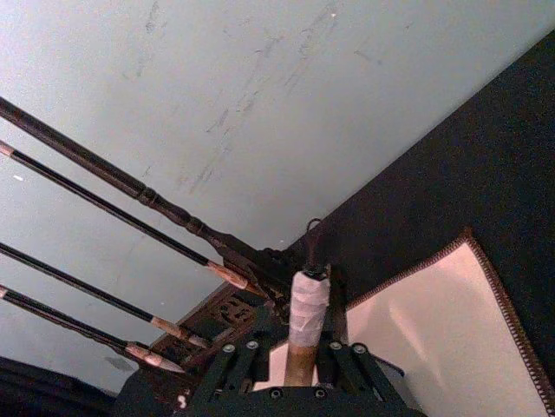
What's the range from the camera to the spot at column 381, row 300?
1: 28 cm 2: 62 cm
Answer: 1
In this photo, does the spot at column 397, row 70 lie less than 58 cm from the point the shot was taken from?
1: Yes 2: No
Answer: 1
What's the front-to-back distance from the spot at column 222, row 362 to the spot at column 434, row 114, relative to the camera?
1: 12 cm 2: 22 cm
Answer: 2
